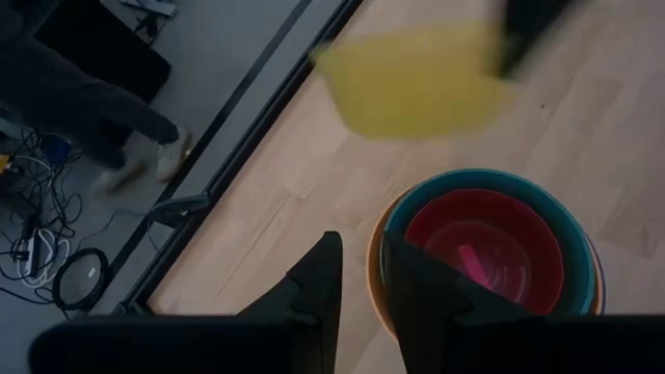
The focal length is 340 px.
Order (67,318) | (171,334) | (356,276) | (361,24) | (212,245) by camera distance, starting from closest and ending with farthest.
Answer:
(171,334)
(356,276)
(212,245)
(361,24)
(67,318)

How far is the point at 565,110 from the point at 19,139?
8.783 ft

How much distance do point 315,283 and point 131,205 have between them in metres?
1.877

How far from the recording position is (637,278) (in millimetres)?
304

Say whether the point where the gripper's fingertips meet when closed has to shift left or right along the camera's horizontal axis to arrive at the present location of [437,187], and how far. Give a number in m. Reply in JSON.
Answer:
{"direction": "right", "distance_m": 0.081}

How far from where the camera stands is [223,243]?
48.2 centimetres

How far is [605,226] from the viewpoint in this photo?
32.8cm

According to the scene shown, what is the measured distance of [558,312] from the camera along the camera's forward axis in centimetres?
24.5

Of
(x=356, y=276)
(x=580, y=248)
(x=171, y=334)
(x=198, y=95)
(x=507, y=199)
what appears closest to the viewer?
(x=171, y=334)

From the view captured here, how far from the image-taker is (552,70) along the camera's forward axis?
40.7cm

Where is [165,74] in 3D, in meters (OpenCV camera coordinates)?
(-0.992, -0.680, 1.959)

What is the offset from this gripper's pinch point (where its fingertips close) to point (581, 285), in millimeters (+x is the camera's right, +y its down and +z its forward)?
(166, 49, 128)

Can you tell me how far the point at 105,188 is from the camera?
177.3 centimetres

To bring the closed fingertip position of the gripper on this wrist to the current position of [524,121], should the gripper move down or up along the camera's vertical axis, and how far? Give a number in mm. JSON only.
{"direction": "up", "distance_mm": 101}

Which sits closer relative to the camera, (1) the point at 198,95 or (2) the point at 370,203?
(2) the point at 370,203

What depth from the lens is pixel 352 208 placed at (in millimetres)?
432

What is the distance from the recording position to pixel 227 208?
0.504 m

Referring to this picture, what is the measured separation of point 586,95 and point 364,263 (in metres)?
0.321

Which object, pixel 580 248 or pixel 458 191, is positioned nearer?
pixel 580 248

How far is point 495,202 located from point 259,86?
157.6cm

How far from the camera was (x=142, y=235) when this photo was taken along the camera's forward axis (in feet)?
5.100

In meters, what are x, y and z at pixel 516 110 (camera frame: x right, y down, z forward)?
(0.220, -0.096, 0.403)

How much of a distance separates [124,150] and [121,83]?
0.353m

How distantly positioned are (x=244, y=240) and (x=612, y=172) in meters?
0.441

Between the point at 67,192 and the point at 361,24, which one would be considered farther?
the point at 67,192

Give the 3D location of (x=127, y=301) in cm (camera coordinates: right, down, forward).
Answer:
(-29.8, 16.0, 47.9)

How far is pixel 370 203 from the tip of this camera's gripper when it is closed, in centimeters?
31.8
